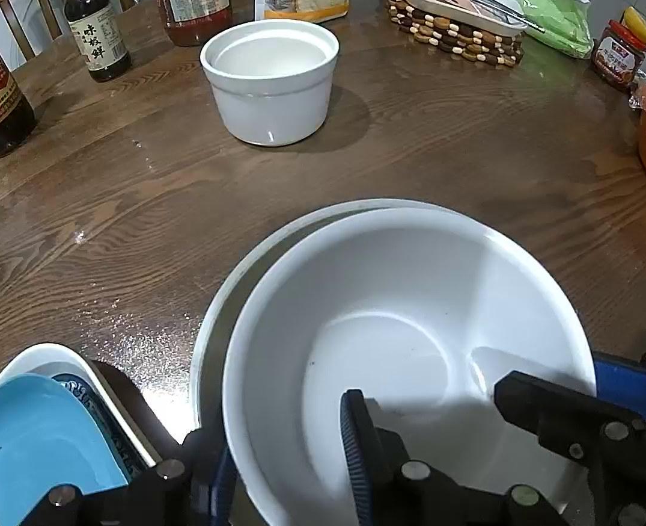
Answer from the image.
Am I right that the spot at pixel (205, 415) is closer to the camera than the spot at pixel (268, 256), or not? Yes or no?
yes
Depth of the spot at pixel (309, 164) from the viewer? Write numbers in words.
twenty-two centimetres
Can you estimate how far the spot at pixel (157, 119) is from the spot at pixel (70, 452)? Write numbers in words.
twenty-four centimetres
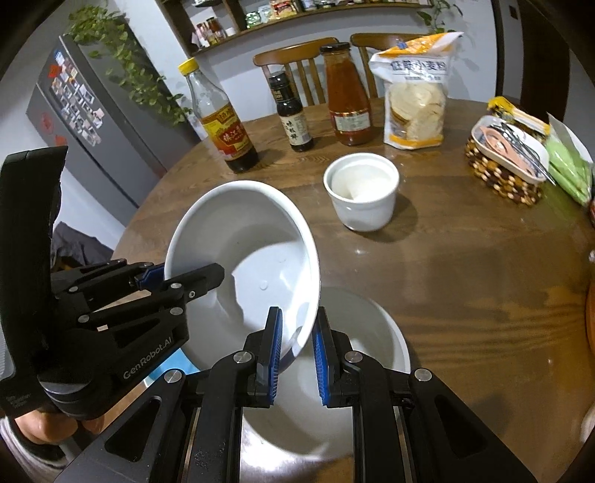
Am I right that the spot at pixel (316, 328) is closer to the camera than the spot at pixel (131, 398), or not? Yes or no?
yes
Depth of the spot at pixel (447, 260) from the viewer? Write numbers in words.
twenty-one centimetres
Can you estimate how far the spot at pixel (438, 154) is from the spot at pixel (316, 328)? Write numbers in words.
thirty-six centimetres
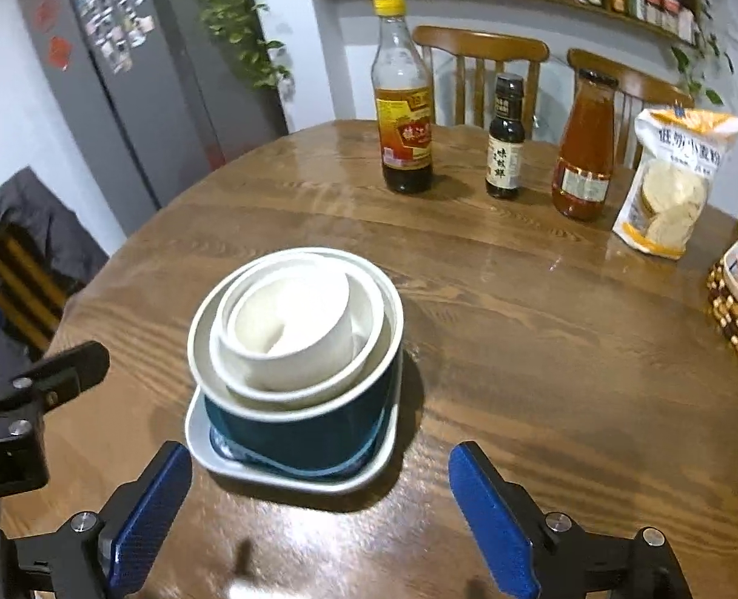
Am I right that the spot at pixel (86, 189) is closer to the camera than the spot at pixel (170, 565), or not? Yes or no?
no
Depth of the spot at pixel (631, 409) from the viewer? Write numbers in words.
twenty-four centimetres
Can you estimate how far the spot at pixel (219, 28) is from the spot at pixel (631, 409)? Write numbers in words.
one hundred thirty-seven centimetres
